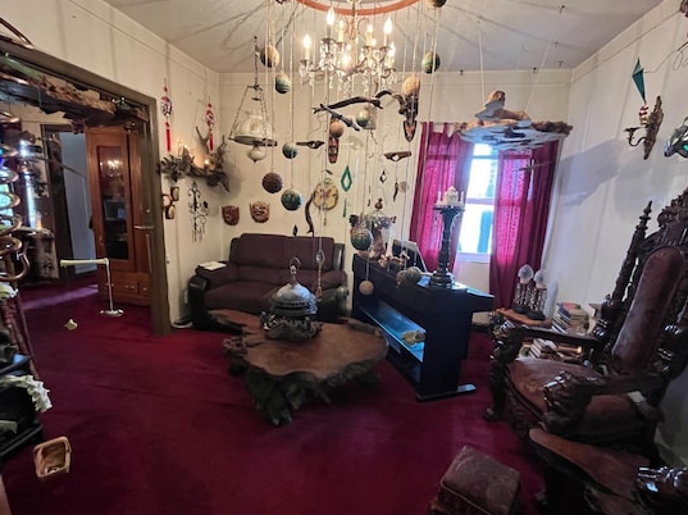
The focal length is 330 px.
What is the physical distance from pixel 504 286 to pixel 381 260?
1.55m

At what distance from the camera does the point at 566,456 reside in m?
1.33

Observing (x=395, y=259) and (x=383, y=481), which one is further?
(x=395, y=259)

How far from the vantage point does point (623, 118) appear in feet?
8.34

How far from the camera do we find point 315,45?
122 inches

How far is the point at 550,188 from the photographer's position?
3410 millimetres

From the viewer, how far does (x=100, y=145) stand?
13.7 ft

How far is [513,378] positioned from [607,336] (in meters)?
0.70

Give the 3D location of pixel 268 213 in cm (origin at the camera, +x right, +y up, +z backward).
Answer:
(-97, 55, -425)

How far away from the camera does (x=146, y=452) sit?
184cm

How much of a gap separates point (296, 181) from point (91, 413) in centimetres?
296

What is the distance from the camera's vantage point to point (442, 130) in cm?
363

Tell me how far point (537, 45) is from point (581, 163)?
1.09 meters

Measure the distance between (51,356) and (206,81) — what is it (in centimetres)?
321

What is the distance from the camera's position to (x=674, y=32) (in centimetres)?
213

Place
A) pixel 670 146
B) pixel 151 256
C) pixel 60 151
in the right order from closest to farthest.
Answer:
pixel 670 146, pixel 151 256, pixel 60 151

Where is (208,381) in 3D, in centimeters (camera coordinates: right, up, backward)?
(-107, -98, -258)

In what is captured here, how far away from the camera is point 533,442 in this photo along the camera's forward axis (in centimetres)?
142

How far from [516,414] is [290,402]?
139cm

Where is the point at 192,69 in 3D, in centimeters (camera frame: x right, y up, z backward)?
(-162, 200, -362)

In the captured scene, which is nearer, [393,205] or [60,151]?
[393,205]

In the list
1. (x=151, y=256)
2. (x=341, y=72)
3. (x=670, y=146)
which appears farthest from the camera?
(x=151, y=256)
